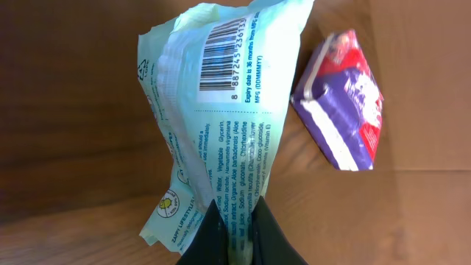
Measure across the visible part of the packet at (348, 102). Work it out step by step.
Physical size ≈ 10.0 cm
Edge pixels: (303, 122), (378, 90)
Size in pixels = √((378 − 303)² + (122 − 90)²) = 82 px
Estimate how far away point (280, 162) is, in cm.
25.3
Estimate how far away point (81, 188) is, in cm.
13.1
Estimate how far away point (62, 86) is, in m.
0.131
